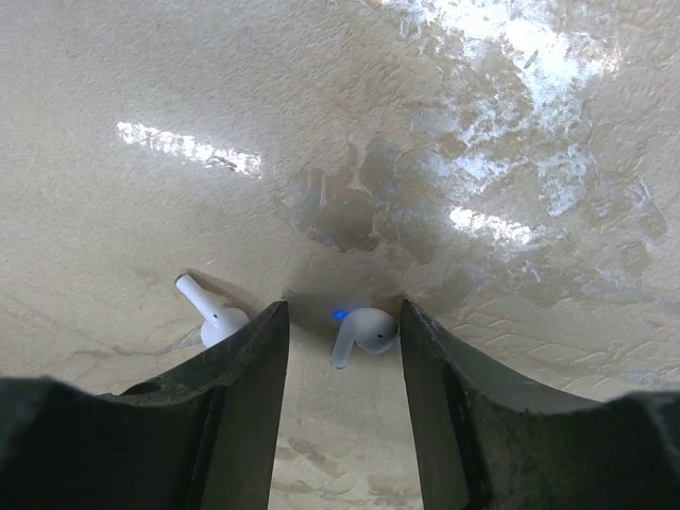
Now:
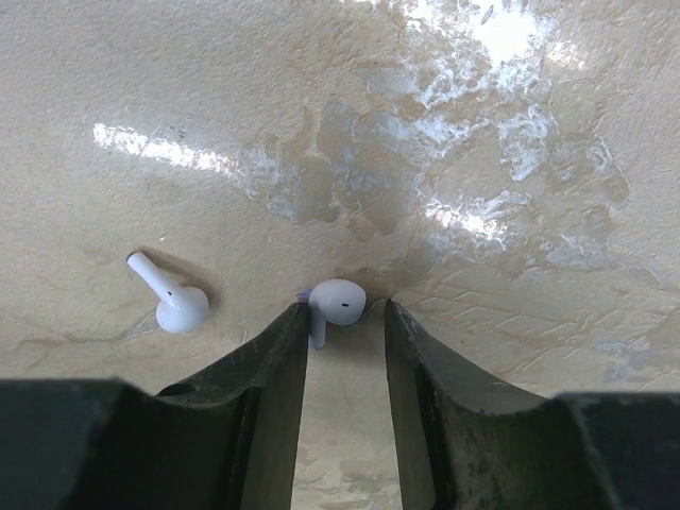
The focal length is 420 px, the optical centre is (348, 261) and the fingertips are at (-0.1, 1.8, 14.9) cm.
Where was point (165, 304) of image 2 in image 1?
[209, 324]
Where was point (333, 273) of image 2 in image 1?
[369, 299]
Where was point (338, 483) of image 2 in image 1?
[365, 496]
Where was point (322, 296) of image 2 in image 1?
[355, 323]
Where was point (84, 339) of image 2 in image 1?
[131, 352]
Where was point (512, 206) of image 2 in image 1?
[548, 240]
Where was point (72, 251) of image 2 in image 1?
[124, 271]
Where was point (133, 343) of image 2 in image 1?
[176, 357]
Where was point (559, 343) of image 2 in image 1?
[590, 372]
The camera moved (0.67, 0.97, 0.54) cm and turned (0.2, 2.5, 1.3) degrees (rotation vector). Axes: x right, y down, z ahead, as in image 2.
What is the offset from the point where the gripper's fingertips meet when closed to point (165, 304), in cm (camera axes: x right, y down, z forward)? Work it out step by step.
Match in image 1: (209, 324)
Lens distortion: small
Without the rotation = (209, 324) rotated by (-0.2, -2.5, -1.3) degrees = (190, 330)
Disparity in y = 330 - 304 = 26 px
Pixels from centre = 330 - 261 = 69 px
Depth = (focal length * move down - pixels from centre * move ahead) / disparity = (420 * 0.97 - 69 * 0.54) / 26 = (407.4 - 37.26) / 26 = 370.14 / 26 = 14.2 cm
Right of the camera = (x - centre x) * depth / focal length = (165 - 348) * 14.2 / 420 = -6.2 cm
Down from the camera = (y - centre y) * depth / focal length = (304 - 261) * 14.2 / 420 = 1.5 cm
From the fingertips = (right, down, depth) - fingertips = (-6.2, 1.5, 14.2) - (-0.1, 1.8, 14.9) = (-6.1, -0.3, -0.7) cm
Between the fingers? no
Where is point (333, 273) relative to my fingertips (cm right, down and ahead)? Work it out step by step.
Match in image 1: (369, 299)
Lens distortion: small
Without the rotation = (369, 299) rotated by (-0.2, -2.5, -1.3) degrees = (352, 300)
Disparity in y = 300 - 273 = 27 px
Pixels from centre = 300 - 261 = 39 px
Depth = (focal length * move down - pixels from centre * move ahead) / disparity = (420 * 0.97 - 39 * 0.54) / 27 = (407.4 - 21.06) / 27 = 386.34 / 27 = 14.3 cm
Right of the camera = (x - centre x) * depth / focal length = (333 - 348) * 14.3 / 420 = -0.5 cm
Down from the camera = (y - centre y) * depth / focal length = (273 - 261) * 14.3 / 420 = 0.4 cm
From the fingertips = (right, down, depth) - fingertips = (-0.5, 0.4, 14.3) - (-0.1, 1.8, 14.9) = (-0.4, -1.4, -0.6) cm
Between the fingers? maybe
